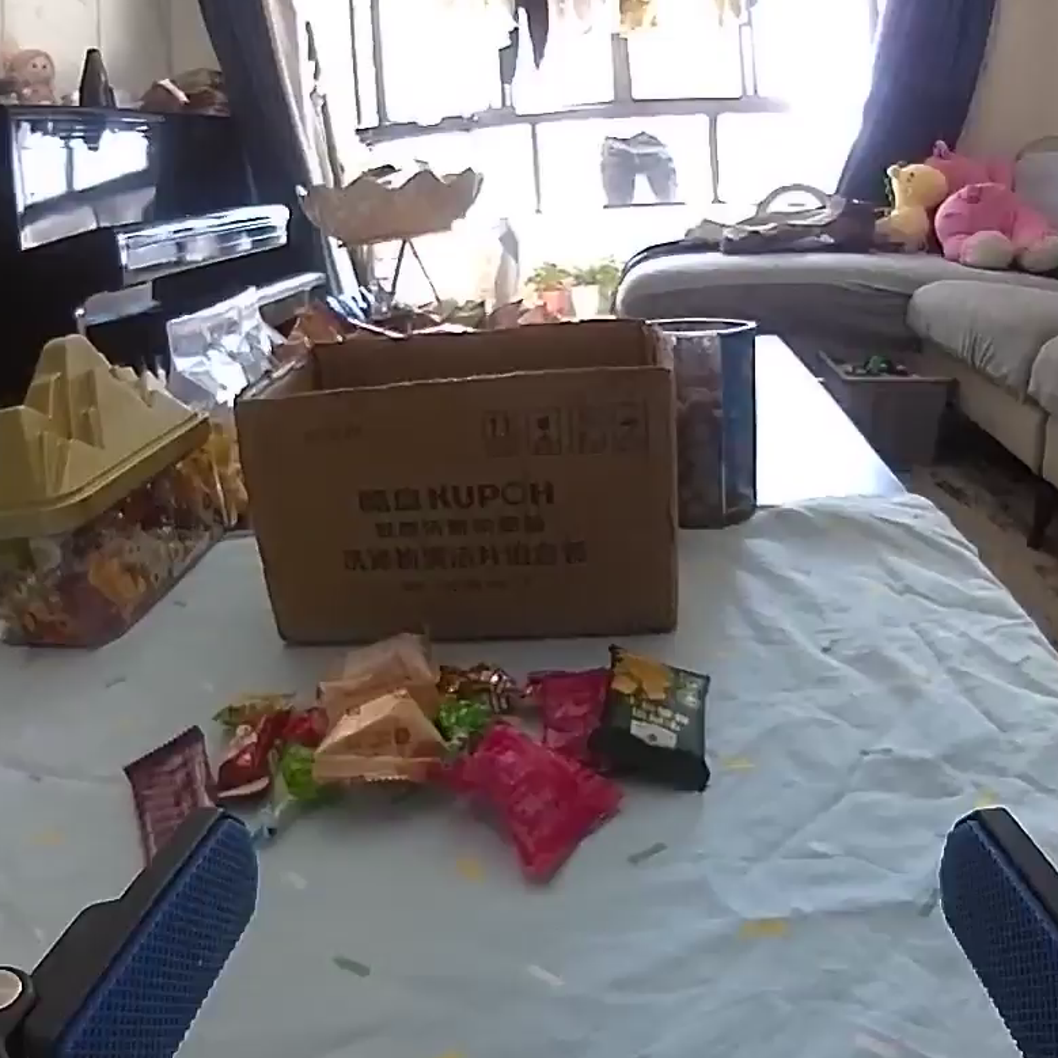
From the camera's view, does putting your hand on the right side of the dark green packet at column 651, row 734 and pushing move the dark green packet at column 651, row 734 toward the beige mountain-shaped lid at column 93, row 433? yes
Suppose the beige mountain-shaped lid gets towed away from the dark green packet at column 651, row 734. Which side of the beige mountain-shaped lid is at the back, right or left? right
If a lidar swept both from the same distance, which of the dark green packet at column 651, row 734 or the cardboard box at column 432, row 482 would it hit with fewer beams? the dark green packet
